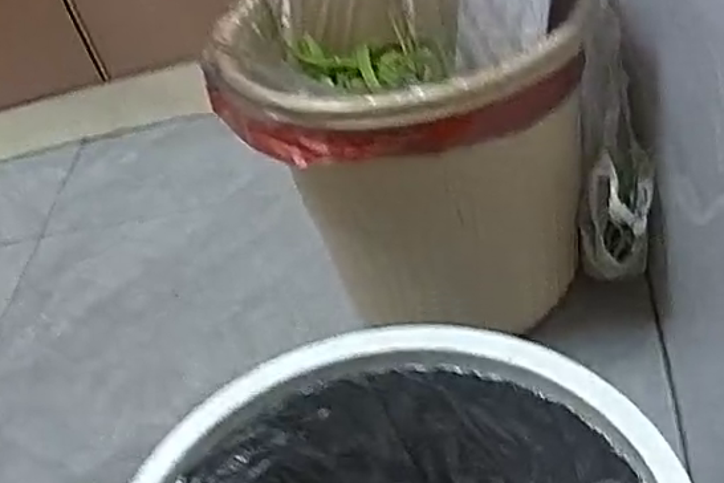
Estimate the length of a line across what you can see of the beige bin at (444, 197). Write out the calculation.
Real span ≈ 25.0 cm
Edges: (220, 115), (580, 142)
Span in the image = √((580 - 220)² + (142 - 115)²) = 361 px
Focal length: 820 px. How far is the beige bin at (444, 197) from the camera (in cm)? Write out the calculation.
Distance from the camera = focal length · real span / span in the image = 820 · 25.0 / 361 = 56.8 cm
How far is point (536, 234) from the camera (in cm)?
59.4
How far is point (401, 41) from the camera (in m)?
0.627
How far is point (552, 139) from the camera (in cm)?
53.3
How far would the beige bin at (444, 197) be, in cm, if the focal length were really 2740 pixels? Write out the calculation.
Distance from the camera = focal length · real span / span in the image = 2740 · 25.0 / 361 = 189.8 cm
